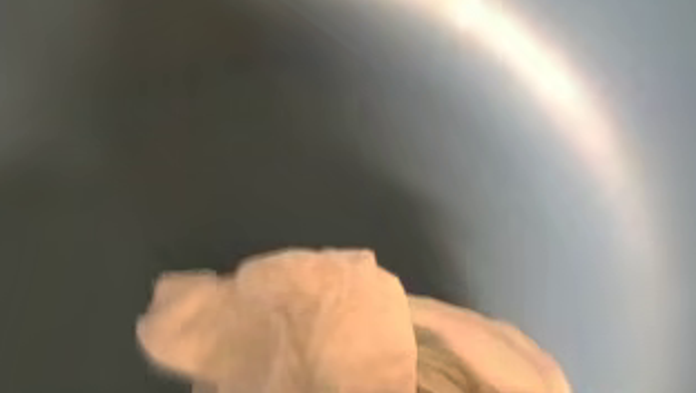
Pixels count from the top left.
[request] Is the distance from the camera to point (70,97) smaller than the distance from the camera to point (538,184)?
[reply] Yes
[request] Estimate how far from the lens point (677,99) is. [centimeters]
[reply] 15.0 cm
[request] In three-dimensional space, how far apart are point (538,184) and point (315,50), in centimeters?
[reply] 5.4 cm
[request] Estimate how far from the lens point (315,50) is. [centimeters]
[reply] 14.6 cm
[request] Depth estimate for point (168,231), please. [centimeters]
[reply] 13.3 cm
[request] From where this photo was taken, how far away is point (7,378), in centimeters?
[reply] 12.2 cm
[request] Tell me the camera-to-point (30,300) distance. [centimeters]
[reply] 12.5 cm
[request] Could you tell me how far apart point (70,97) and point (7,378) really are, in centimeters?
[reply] 5.0 cm
